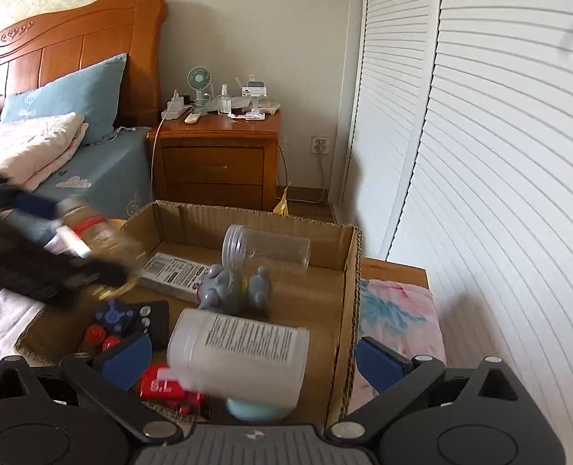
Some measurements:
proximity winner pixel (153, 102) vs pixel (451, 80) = pixel (451, 80)
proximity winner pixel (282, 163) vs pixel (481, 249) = pixel (481, 249)
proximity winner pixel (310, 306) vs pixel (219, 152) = pixel (310, 306)
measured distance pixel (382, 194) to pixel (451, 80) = 512 millimeters
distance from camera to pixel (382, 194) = 963 millimeters
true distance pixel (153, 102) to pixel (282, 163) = 662 millimeters
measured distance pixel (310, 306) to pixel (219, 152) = 889 millimeters
